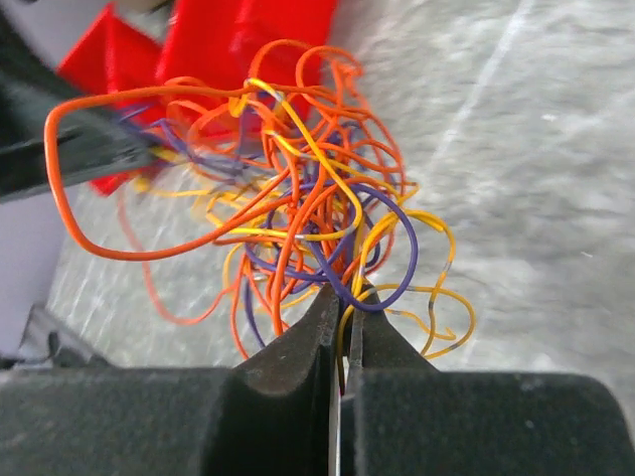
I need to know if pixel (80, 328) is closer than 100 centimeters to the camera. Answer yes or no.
Yes.
